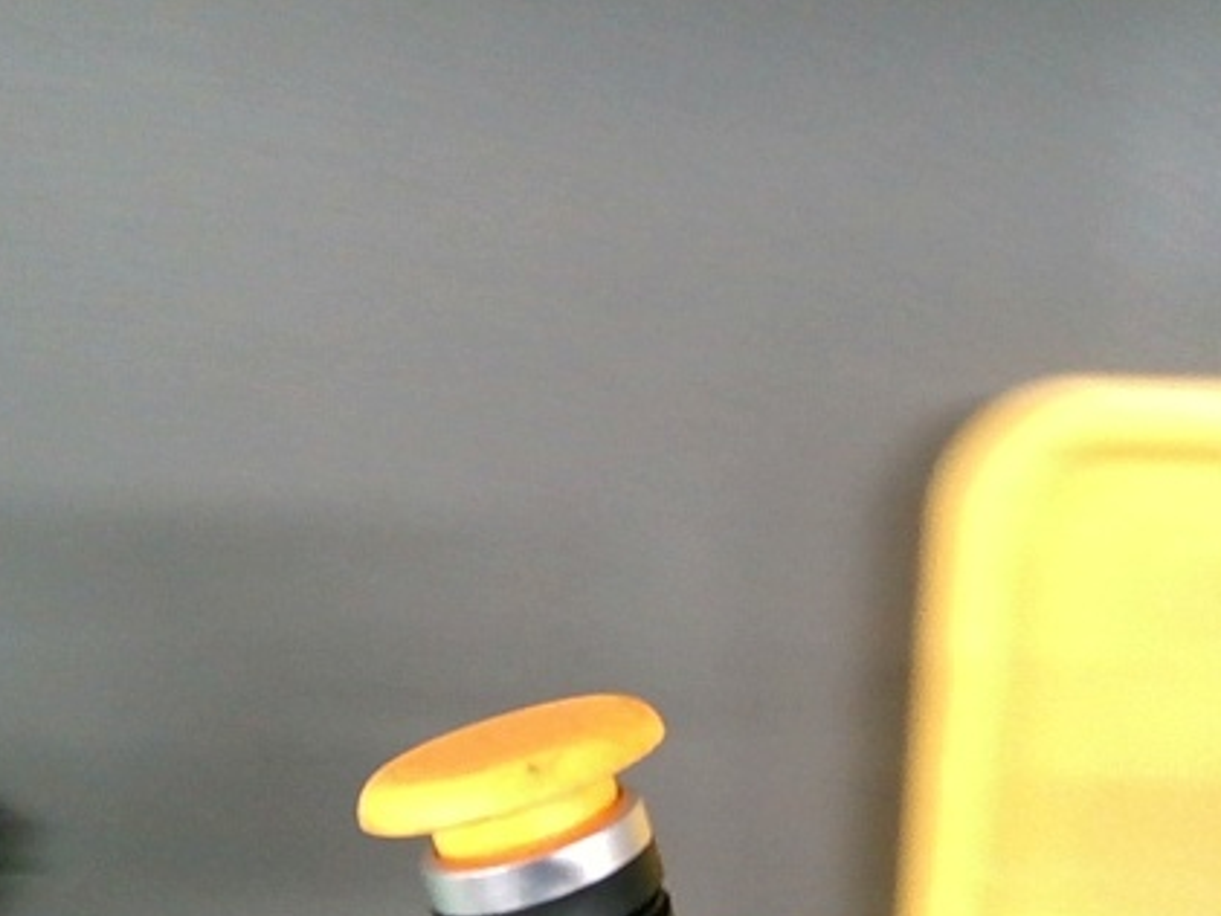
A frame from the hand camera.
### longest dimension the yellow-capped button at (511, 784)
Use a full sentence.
The span of the yellow-capped button at (511, 784) along its longest direction is 0.039 metres.

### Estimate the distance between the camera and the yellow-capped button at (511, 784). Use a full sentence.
In camera coordinates, the yellow-capped button at (511, 784) has a depth of 0.138 metres.

